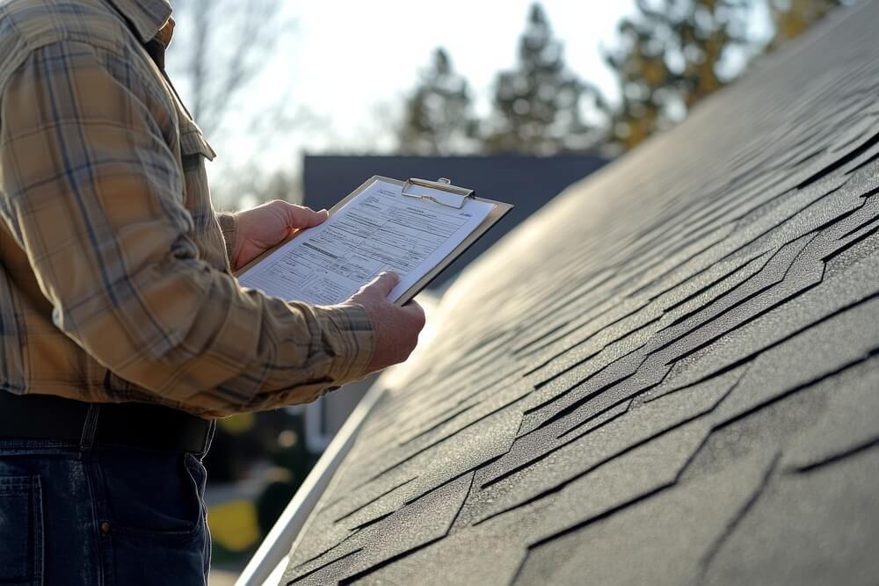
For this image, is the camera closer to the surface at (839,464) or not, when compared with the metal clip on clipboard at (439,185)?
Yes.
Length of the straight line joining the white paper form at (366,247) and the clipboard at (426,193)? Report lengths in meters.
Taking depth into account, the white paper form at (366,247) and the clipboard at (426,193) are 0.14 m apart.
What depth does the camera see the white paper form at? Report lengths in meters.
Judging by eye, the white paper form is 1.72 m from the camera.
